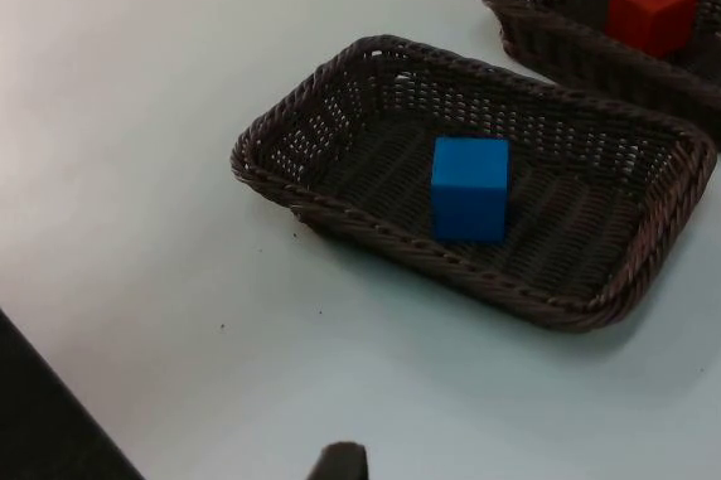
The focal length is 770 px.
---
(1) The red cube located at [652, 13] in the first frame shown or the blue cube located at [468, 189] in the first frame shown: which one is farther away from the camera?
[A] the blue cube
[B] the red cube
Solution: B
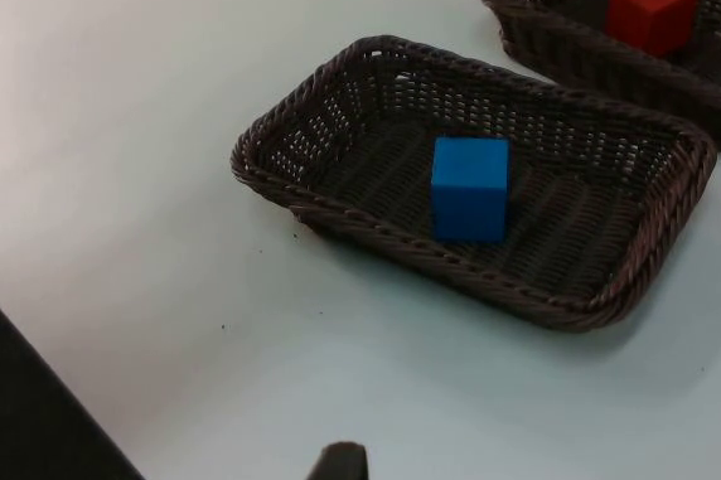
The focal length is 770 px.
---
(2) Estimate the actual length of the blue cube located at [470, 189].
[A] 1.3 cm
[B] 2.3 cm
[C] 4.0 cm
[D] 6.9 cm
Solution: D
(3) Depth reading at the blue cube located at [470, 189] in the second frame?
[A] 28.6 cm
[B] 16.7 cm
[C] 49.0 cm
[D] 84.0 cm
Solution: C
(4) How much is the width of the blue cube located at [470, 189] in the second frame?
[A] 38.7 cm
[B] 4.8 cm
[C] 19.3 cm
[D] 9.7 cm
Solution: B
